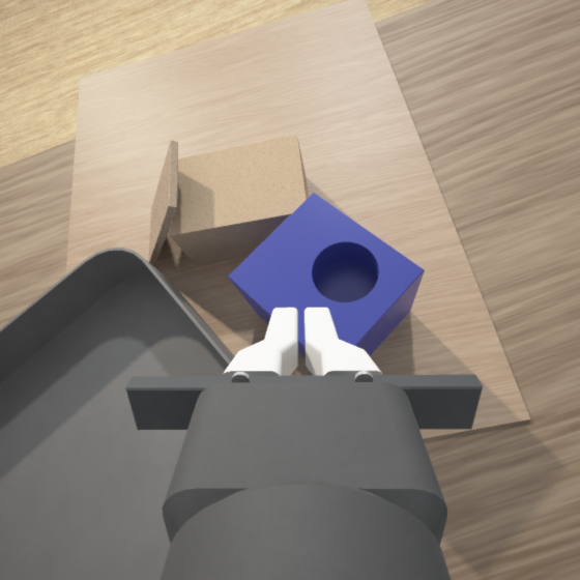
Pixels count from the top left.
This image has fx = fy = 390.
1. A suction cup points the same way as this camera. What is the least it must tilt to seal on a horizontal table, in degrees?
24 deg.
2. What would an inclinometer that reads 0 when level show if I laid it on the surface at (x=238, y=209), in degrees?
0 deg.
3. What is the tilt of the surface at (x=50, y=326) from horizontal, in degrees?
90 deg.
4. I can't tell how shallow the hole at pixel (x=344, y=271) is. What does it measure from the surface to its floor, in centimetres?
2.2 cm.
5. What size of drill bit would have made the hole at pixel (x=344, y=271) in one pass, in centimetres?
3.5 cm.
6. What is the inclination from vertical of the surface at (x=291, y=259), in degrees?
90 deg.
